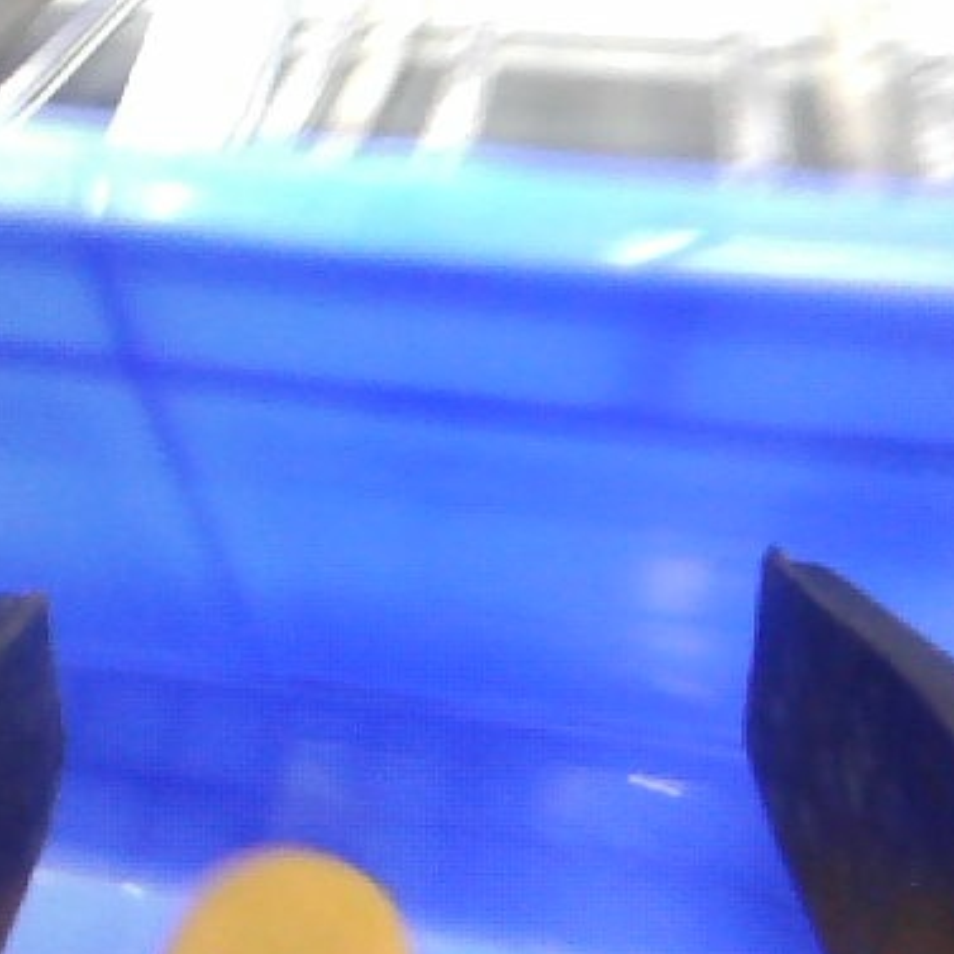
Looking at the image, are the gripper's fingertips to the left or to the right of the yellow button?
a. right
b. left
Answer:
a
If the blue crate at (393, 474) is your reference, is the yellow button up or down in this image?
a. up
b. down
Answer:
b
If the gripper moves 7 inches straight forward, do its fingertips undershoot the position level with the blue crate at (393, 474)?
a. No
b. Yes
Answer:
a
